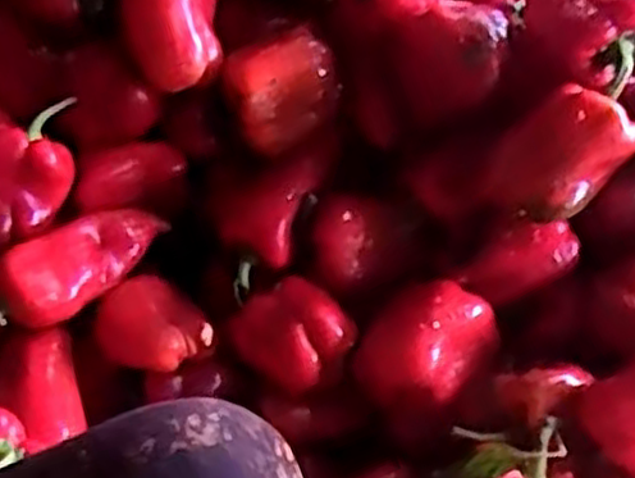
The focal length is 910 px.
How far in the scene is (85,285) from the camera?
2.411 feet

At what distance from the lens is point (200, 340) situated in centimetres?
74.3

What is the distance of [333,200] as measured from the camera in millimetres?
789

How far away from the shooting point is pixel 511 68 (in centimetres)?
73.5

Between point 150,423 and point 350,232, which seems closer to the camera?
point 150,423

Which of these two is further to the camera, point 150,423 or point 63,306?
point 63,306

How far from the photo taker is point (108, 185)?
81.2 cm

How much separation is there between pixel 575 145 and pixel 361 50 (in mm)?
202

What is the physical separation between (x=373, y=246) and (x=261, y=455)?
43.0 centimetres

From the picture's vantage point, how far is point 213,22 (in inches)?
31.67

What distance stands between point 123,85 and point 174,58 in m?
0.06

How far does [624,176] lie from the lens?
0.76 m

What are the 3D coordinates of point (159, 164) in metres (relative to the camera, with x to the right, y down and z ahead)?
(-0.142, -0.066, 0.805)

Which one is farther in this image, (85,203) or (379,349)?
(85,203)

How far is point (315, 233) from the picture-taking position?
0.78 m

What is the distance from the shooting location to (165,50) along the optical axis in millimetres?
756

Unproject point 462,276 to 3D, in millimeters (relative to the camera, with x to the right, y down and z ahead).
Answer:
(118, 31, 757)

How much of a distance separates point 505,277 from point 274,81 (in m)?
0.25

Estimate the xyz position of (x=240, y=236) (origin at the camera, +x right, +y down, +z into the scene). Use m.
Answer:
(-0.070, -0.002, 0.806)

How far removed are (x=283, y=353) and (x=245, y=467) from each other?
0.38 m

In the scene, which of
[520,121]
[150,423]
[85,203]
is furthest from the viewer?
[85,203]

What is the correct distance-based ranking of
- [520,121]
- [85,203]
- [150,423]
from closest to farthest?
[150,423] → [520,121] → [85,203]

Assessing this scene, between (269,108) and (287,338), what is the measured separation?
7.78 inches
